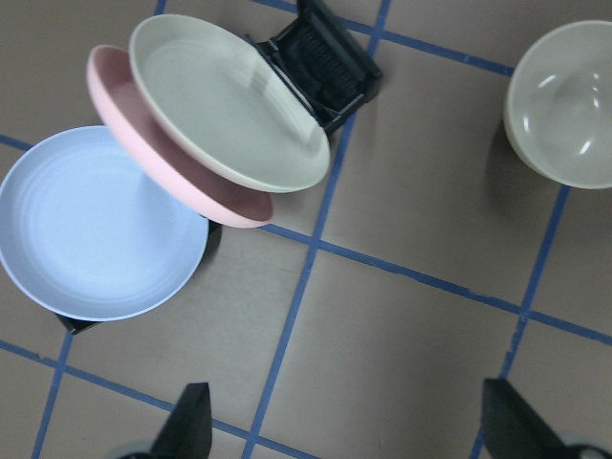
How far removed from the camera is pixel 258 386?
513 mm

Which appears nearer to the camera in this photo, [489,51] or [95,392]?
[489,51]

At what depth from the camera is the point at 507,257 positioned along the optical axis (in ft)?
1.597

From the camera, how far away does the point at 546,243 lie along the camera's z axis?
483mm

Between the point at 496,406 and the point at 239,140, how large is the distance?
322mm

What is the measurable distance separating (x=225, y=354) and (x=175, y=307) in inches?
3.08

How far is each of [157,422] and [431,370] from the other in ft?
1.059

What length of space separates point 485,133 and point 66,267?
1.502ft

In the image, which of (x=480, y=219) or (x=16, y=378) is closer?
(x=480, y=219)

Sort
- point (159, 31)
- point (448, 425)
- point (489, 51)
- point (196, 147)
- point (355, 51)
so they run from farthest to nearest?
point (448, 425)
point (489, 51)
point (355, 51)
point (159, 31)
point (196, 147)

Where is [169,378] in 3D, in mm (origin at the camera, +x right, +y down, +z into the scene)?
(-168, 174, 520)

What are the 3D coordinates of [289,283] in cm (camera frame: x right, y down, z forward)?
(-2.8, 6.2, 50.1)

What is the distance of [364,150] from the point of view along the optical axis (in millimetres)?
484

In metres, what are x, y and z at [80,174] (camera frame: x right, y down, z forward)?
(-0.242, -0.056, 0.465)

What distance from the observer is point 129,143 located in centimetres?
29.8

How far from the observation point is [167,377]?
1.705 ft

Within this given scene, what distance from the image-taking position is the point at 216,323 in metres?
0.510

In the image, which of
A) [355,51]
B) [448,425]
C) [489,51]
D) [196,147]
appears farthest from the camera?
[448,425]

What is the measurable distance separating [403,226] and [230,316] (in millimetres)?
218

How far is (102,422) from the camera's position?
529 mm

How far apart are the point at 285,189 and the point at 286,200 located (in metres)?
0.129

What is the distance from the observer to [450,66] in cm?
46.9

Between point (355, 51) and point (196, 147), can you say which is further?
point (355, 51)
